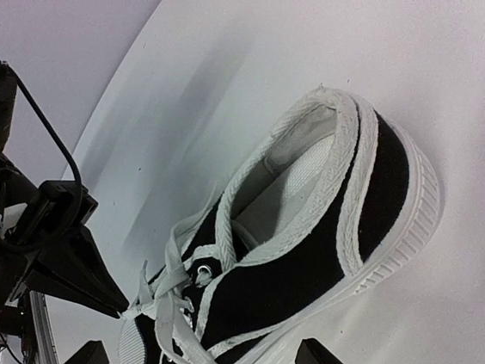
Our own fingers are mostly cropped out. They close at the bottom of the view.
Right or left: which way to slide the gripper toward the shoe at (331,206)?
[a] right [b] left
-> [a]
